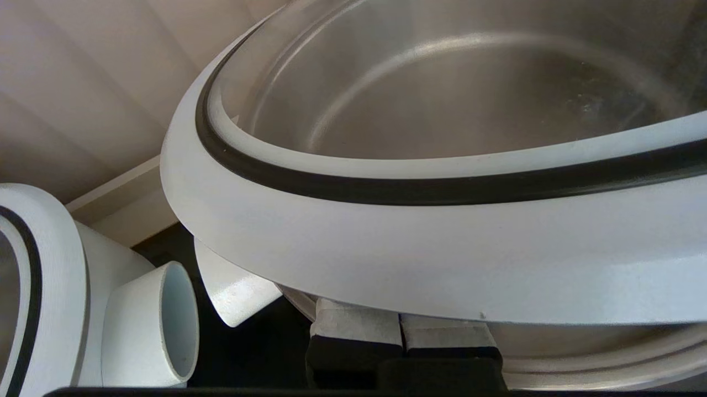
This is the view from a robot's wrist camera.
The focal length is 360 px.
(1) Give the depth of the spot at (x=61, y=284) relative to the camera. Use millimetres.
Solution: 214mm
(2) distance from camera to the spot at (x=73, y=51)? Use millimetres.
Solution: 327mm
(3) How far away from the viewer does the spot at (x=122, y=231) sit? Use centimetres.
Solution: 39.3cm
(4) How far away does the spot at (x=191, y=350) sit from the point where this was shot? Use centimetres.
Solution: 23.4cm
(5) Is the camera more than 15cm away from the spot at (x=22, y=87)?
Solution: Yep
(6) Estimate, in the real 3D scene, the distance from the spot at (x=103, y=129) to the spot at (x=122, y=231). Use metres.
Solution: 0.111m
